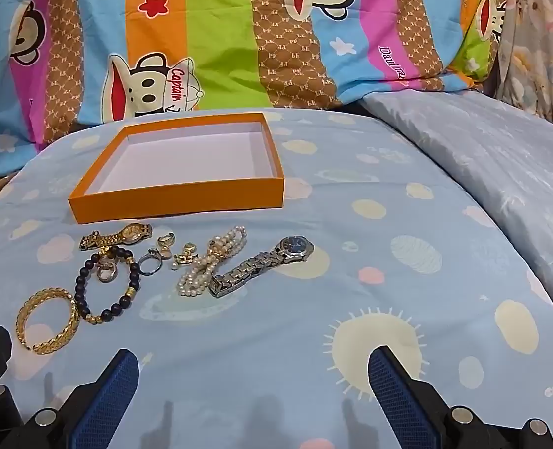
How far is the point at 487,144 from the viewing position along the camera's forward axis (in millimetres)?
433

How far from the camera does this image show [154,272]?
0.722 ft

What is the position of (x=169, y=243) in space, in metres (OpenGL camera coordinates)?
(-0.089, -0.014, -0.246)

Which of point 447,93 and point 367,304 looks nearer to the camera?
point 367,304

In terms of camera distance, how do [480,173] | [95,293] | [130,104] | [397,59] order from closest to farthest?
[95,293], [480,173], [130,104], [397,59]

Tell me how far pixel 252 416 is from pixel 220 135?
14.92 inches

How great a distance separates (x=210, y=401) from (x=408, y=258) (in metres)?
0.190

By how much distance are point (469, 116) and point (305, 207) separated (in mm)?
528

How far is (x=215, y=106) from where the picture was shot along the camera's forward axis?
23.37 inches

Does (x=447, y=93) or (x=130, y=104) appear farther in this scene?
(x=447, y=93)

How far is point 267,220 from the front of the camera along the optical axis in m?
0.272

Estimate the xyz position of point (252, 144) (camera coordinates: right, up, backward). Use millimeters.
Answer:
(-31, 110, -409)

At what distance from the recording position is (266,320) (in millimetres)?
190

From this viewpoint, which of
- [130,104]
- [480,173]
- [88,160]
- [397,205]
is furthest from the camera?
[130,104]

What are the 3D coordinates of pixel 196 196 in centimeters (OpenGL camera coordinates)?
(-7.0, 2.6, -26.8)

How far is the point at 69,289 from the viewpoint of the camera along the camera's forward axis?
201 millimetres

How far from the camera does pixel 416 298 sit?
0.682 feet

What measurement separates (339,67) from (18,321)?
0.707m

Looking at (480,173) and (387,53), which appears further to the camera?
(387,53)

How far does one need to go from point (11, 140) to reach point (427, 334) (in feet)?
2.740

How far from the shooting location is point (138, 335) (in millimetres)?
175

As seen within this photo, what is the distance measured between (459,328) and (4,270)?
40.2cm

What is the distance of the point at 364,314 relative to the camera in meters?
0.196
